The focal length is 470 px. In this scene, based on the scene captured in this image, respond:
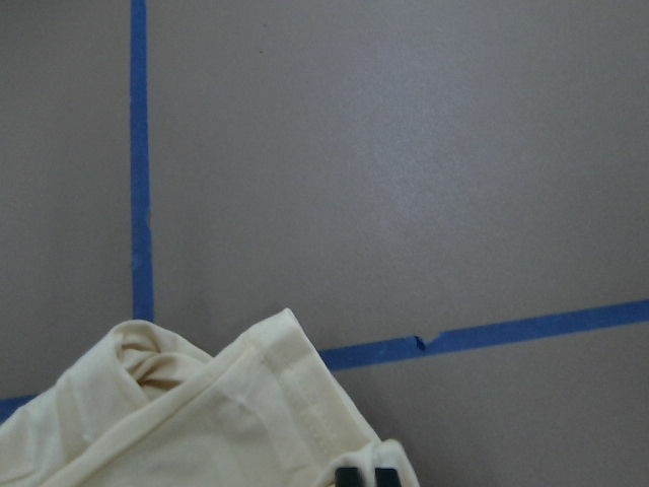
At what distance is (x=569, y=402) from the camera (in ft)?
0.679

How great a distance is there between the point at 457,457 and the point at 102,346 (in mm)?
157

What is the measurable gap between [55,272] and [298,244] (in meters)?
0.122

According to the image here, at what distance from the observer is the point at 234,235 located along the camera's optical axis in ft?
0.784

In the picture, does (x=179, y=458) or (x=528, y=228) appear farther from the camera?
(x=528, y=228)

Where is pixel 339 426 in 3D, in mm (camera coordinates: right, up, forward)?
(5, -75, 192)

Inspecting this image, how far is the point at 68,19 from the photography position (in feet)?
0.974

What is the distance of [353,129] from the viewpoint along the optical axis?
0.262m

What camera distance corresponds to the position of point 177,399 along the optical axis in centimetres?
18.9

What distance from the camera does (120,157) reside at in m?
0.258

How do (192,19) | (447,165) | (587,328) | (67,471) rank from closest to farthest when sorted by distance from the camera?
(67,471)
(587,328)
(447,165)
(192,19)

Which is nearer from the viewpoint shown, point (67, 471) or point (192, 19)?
point (67, 471)

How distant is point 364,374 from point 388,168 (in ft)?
0.356

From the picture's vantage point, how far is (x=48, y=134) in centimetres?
26.4

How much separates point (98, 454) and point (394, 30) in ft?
0.892

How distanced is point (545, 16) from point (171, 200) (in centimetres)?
25.2

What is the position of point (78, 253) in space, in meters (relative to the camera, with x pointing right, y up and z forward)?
(-0.125, -0.006, 0.237)

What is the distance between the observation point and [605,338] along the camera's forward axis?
8.54 inches

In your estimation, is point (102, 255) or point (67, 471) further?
point (102, 255)

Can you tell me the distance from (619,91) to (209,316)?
0.260m

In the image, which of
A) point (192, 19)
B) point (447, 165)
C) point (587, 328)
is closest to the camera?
point (587, 328)

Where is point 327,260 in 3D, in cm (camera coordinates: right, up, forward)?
(0.1, -0.9, 23.3)

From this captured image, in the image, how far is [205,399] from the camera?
190mm
